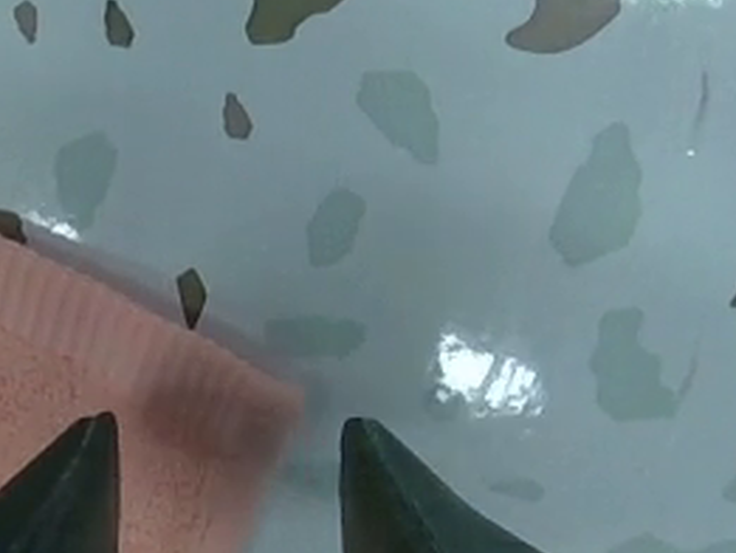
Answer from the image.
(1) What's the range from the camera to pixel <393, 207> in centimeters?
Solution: 15.4 cm
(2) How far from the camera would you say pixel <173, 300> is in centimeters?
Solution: 15.6 cm
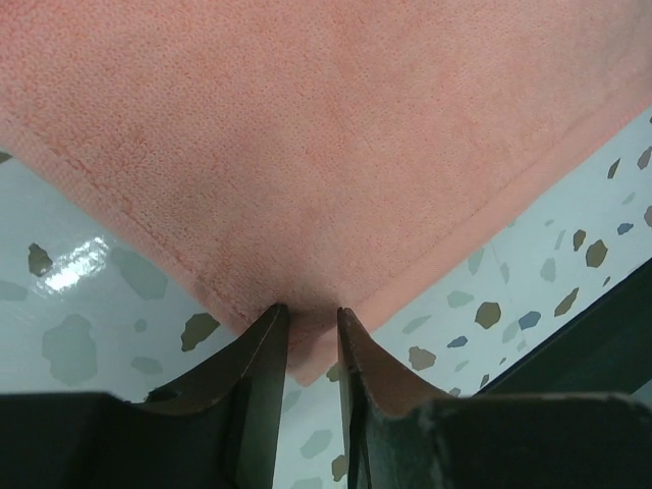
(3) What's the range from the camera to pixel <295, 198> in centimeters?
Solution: 13.0 cm
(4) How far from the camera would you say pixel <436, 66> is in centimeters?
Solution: 12.9 cm
